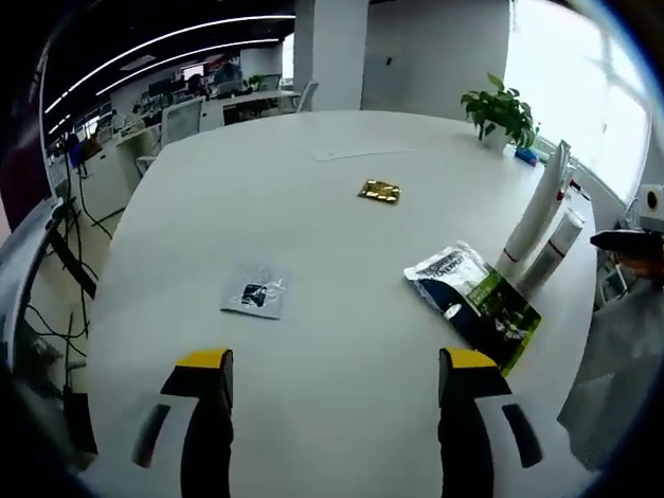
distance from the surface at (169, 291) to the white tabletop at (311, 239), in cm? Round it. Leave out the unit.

18

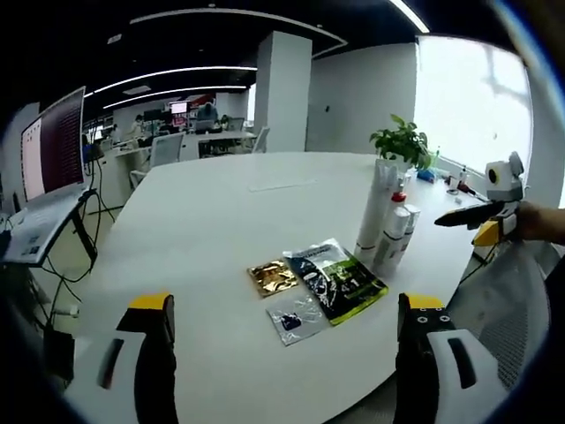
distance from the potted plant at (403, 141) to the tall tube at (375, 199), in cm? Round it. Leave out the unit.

84

